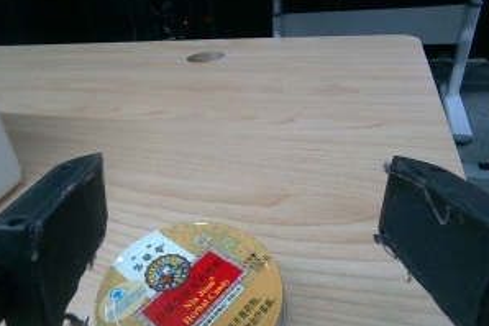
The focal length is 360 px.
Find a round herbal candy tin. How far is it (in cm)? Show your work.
Position in the image: (189, 302)
Endpoints: (100, 289), (283, 289)
Apparent span = 283 - 100 = 183 px
True span: about 6.9 cm
Depth = focal length * true span / apparent span = 360 * 6.9 / 183 = 13.6 cm
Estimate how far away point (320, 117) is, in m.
0.288
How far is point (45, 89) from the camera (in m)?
0.433
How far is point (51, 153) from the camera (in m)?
0.291
